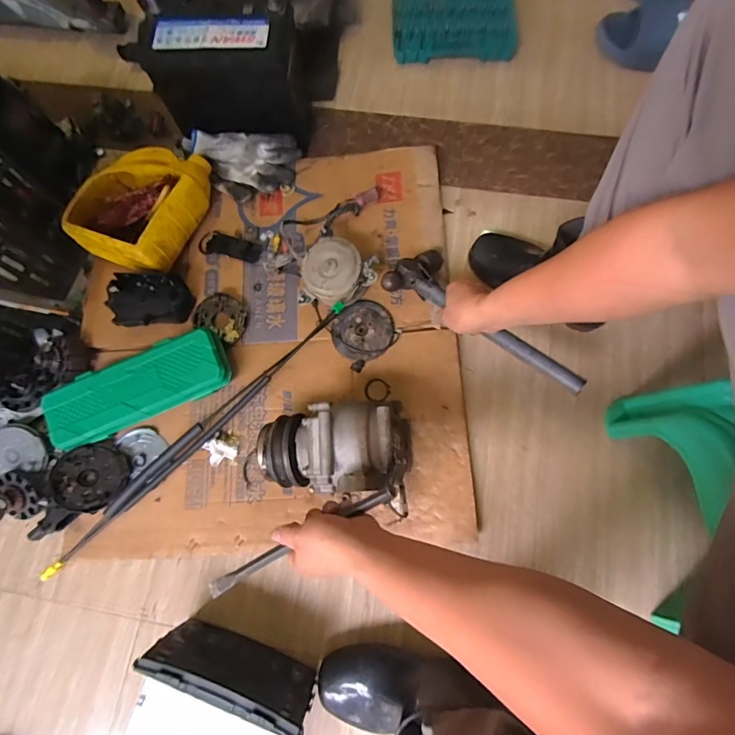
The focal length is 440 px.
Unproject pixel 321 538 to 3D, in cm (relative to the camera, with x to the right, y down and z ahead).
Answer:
(-4.4, 16.2, 41.4)

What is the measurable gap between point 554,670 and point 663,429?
0.399 metres

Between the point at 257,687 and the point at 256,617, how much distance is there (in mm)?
136

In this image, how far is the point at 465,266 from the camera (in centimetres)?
80.0

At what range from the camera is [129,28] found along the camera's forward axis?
0.925 meters

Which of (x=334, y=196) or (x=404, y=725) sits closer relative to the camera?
(x=404, y=725)

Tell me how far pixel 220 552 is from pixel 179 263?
0.490m

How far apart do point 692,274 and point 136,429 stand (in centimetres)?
75.4

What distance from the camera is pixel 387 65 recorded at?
915 mm

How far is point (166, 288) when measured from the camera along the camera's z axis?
2.339 feet

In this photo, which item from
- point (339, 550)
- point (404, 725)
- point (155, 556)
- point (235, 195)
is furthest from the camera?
point (235, 195)

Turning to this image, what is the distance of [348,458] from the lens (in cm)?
56.0

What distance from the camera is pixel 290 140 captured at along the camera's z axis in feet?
2.635

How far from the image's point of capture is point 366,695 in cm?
56.5

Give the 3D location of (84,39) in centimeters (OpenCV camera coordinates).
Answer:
(-62.6, -72.4, 96.8)

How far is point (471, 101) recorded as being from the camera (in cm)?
87.1

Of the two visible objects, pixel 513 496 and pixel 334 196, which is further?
pixel 334 196

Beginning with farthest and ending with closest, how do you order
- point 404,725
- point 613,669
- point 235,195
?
point 235,195 > point 404,725 > point 613,669

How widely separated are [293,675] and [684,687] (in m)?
0.485

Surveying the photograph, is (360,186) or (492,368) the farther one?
(360,186)

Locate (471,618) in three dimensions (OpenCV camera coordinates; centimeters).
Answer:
(7.4, 18.0, 31.4)

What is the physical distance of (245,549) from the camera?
0.656 metres
